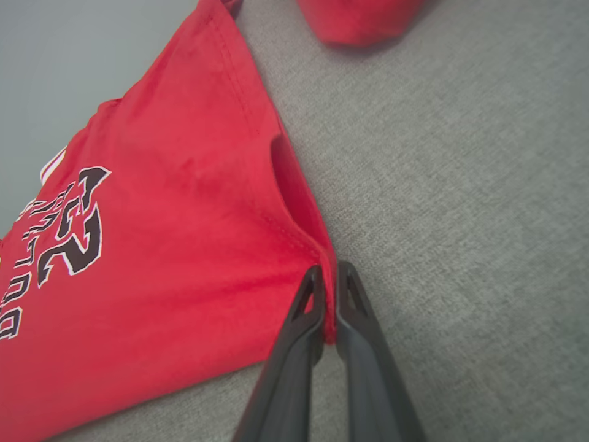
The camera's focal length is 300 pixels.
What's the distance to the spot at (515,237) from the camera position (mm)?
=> 80 mm
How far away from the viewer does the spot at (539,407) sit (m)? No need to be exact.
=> 0.06 m
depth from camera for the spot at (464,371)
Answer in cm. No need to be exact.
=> 8 cm
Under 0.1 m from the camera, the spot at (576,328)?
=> yes
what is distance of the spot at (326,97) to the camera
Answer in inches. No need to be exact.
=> 6 in
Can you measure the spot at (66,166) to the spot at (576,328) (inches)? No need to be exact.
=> 14 in
